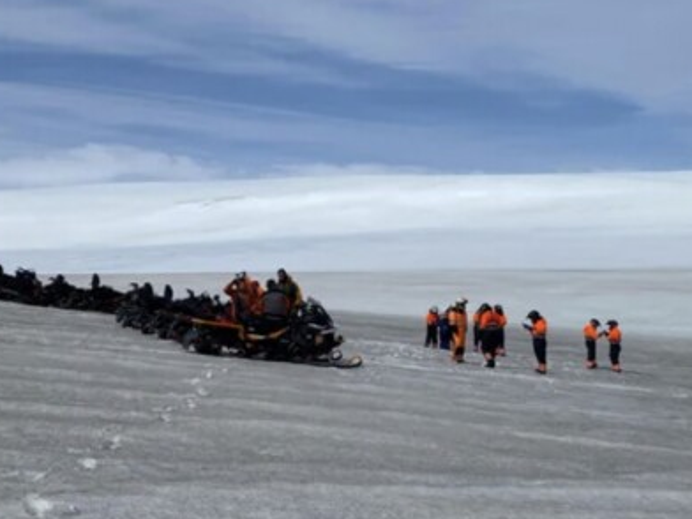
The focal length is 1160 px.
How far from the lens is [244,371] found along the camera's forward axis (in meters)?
11.8

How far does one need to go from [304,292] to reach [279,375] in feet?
109

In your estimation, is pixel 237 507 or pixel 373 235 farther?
pixel 373 235

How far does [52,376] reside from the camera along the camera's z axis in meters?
8.71

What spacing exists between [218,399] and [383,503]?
3588 mm

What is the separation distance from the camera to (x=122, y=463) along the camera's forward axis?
18.3 ft

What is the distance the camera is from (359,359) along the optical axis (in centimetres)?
1474

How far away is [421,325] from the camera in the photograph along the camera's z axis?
30183 mm

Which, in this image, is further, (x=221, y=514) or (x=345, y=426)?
(x=345, y=426)

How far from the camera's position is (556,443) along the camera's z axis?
8.39m

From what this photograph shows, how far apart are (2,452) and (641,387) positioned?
12.0 meters

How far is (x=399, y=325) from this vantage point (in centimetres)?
2898

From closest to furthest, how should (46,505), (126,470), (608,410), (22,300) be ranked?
1. (46,505)
2. (126,470)
3. (608,410)
4. (22,300)

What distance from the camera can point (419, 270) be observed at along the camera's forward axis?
5467 cm

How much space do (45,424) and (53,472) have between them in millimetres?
1274

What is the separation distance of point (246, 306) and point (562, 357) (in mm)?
8967

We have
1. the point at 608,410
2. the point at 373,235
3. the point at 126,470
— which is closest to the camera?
the point at 126,470

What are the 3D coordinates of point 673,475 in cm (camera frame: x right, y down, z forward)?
(207, 137, 731)

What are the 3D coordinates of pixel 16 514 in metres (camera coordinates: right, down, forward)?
(-1.25, 0.97, 4.36)

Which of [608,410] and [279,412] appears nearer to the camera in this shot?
[279,412]

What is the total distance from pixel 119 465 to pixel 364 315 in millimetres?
28103

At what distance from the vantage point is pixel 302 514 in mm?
4988

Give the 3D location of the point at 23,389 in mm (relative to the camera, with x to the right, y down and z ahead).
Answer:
(-2144, 864, 7678)
